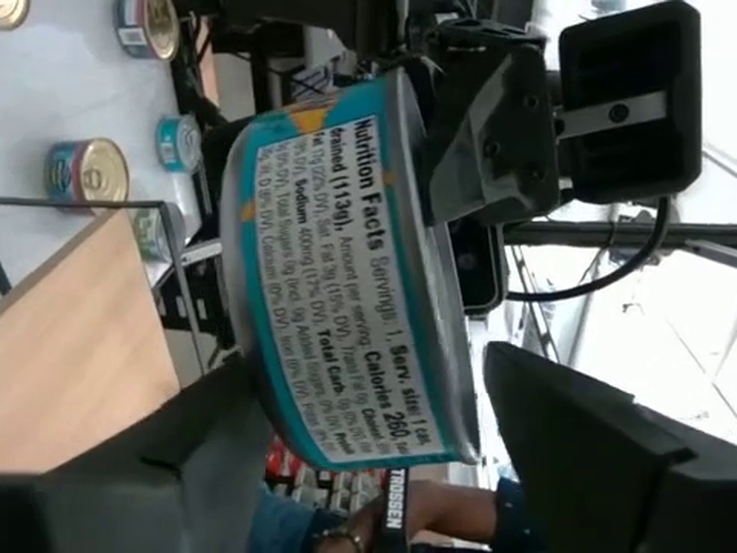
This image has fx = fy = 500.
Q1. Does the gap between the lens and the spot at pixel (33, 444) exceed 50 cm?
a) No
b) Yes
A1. a

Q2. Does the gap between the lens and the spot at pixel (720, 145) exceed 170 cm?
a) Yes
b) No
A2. a

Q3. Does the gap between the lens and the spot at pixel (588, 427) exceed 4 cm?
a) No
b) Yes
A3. b

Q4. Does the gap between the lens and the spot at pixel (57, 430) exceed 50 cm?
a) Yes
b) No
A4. b

